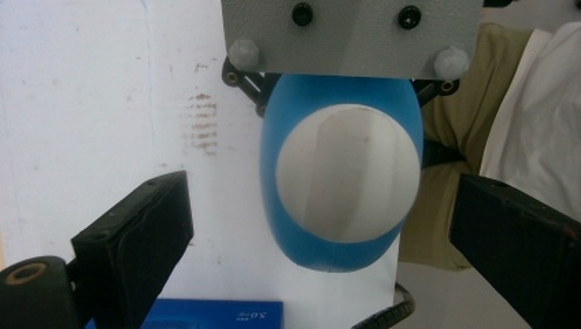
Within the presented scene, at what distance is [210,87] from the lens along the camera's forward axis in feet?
1.11

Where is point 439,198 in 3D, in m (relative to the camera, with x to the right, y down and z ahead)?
(0.235, 0.053, 0.469)

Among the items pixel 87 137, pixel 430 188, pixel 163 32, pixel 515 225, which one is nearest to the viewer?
pixel 515 225

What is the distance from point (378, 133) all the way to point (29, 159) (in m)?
0.44

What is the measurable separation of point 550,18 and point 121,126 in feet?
4.06

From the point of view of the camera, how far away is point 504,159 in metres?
0.41

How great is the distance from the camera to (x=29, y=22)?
1.095 ft

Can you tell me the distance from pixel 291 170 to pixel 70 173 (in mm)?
381

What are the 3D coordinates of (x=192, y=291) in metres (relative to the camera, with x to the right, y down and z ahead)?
(-0.126, 0.162, 0.379)

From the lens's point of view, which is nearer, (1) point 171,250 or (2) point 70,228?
(1) point 171,250

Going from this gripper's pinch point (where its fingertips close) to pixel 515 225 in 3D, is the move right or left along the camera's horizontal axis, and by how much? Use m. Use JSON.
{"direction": "right", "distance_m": 0.046}

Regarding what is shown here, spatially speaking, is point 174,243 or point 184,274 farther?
point 184,274

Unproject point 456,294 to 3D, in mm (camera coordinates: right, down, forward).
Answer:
(600, 467, 1067)

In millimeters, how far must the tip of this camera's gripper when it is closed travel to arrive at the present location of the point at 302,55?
53

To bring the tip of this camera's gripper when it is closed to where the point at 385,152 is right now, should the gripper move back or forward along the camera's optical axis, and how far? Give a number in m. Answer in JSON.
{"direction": "back", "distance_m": 0.026}

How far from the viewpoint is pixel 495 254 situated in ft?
0.26

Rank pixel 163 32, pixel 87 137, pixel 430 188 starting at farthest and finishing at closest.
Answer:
pixel 430 188, pixel 87 137, pixel 163 32

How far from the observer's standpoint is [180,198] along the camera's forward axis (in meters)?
0.09

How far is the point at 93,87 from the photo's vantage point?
343 millimetres

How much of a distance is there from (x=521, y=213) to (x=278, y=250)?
0.32 meters

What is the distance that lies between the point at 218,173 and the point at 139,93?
12.9 cm

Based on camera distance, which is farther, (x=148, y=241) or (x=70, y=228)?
(x=70, y=228)

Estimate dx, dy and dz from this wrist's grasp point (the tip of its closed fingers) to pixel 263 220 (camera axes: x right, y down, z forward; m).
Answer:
(-0.042, 0.059, 0.246)

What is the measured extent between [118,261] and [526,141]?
0.47 metres

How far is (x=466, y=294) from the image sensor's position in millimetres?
1065

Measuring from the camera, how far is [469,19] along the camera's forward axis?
7.5 cm

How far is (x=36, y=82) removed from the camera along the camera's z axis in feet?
1.13
